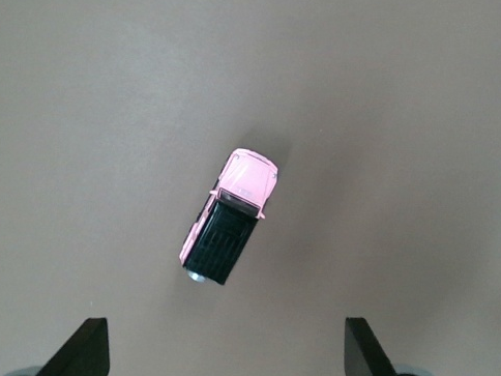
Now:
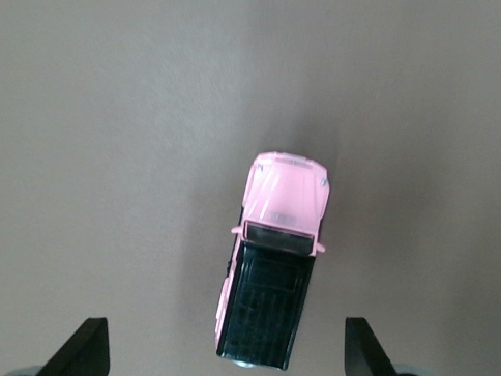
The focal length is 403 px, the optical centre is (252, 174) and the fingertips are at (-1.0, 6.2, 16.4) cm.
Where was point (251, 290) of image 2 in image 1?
[214, 230]
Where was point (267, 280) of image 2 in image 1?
[226, 226]
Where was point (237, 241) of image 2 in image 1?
[210, 199]
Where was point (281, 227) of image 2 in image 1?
[241, 197]
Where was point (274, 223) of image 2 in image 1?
[238, 193]
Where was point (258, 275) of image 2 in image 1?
[221, 222]
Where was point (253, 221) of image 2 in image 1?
[225, 189]
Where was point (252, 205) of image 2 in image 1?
[226, 179]
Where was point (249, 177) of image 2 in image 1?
[229, 161]
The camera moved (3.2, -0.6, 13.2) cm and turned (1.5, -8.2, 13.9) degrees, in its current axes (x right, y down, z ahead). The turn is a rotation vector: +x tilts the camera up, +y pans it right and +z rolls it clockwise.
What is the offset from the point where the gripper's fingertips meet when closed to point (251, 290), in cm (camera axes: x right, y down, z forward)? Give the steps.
Match in image 1: (214, 230)
Lens distortion: small
Corrected for the turn = (214, 230) rotated by (-1.5, 8.2, -13.9) degrees = (287, 241)
Parallax in y = 241 - 290 = -49 px
Pixels from centre = 241 - 174 = 67 px
Depth = (focal length * move down - pixels from centre * move ahead) / parallax = (403 * (-0.6) - 67 * 13.2) / (-49) = (-241.8 - 884.4) / (-49) = -1126.2 / (-49) = 23.0 cm
Right of the camera = (x - centre x) * depth / focal length = (251 - 252) * 23.0 / 403 = -0.1 cm
Down from the camera = (y - centre y) * depth / focal length = (290 - 174) * 23.0 / 403 = 6.6 cm
From the fingertips = (right, down, depth) - fingertips = (-0.1, 6.6, 23.0) - (-1.0, 6.2, 16.4) = (0.9, 0.4, 6.6) cm
Between the fingers? no
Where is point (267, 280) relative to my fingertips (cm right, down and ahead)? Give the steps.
Match in image 1: (226, 226)
Lens distortion: small
Corrected for the turn = (226, 226) rotated by (-1.5, 8.2, -13.9) degrees = (298, 235)
Parallax in y = 235 - 280 = -45 px
Pixels from centre = 235 - 174 = 61 px
Depth = (focal length * move down - pixels from centre * move ahead) / parallax = (403 * (-0.6) - 61 * 13.2) / (-45) = (-241.8 - 805.2) / (-45) = -1047 / (-45) = 23.3 cm
Right of the camera = (x - centre x) * depth / focal length = (267 - 252) * 23.3 / 403 = 0.9 cm
Down from the camera = (y - centre y) * depth / focal length = (280 - 174) * 23.3 / 403 = 6.1 cm
From the fingertips = (right, down, depth) - fingertips = (0.9, 6.1, 23.3) - (-1.0, 6.2, 16.4) = (1.9, -0.1, 6.9) cm
Between the fingers? no
